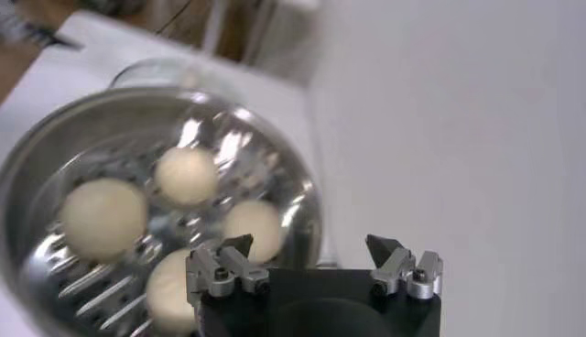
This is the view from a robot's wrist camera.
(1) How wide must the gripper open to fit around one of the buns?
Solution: 2.8 inches
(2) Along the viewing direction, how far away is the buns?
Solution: 13.6 inches
